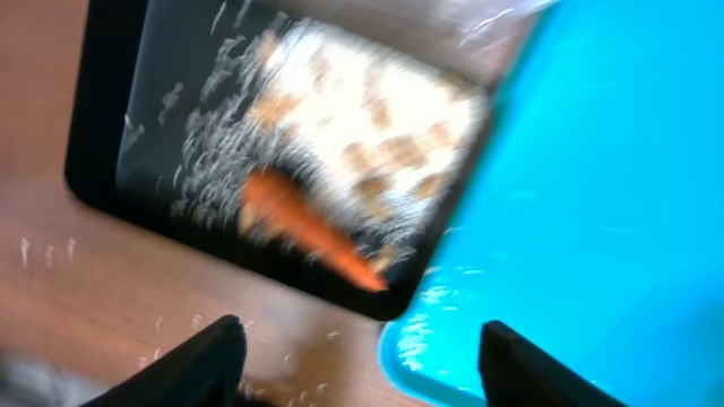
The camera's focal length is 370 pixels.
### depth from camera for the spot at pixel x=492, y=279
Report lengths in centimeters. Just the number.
29.9

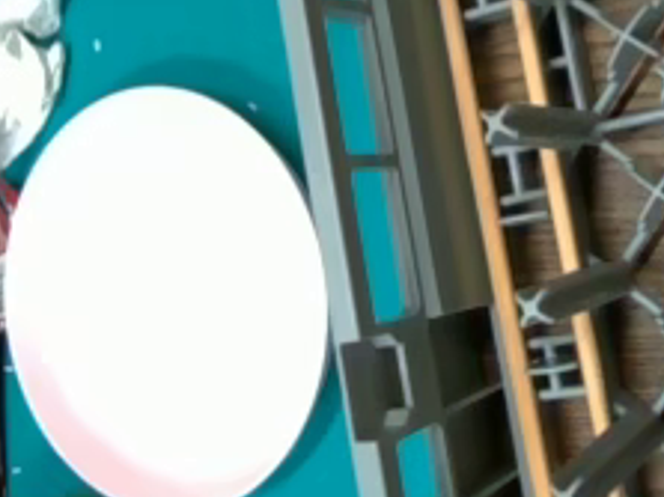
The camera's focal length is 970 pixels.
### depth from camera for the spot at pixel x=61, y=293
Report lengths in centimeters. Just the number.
49.0

